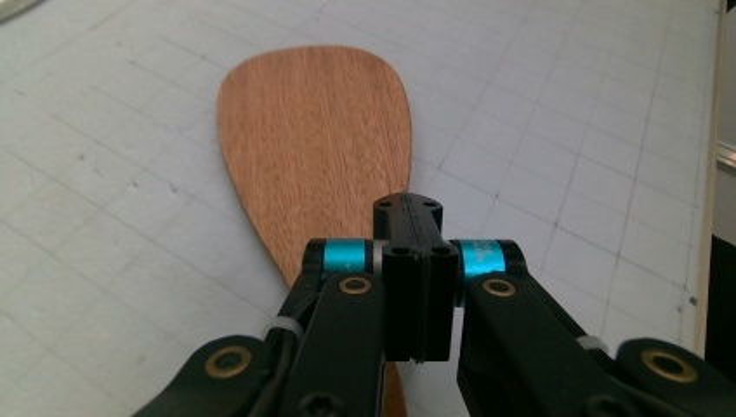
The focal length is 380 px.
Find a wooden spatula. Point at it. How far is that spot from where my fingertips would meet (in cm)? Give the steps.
Where the fingertips would meet: pixel (400, 233), depth: about 11.4 cm
Wooden spatula: pixel (316, 146), depth: about 14.2 cm
Forward = object depth - fingertip depth = 14.2 - 11.4 = 2.8 cm
Right of the fingertips: about -2.9 cm
Down from the fingertips: about -3.1 cm
Total distance = sqrt(forward^2 + right^2 + down^2) = sqrt(2.8^2 + (-2.9)^2 + (-3.1)^2) = 5.1 cm
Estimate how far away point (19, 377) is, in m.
0.103
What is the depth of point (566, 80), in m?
0.183
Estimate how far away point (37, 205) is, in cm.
12.9
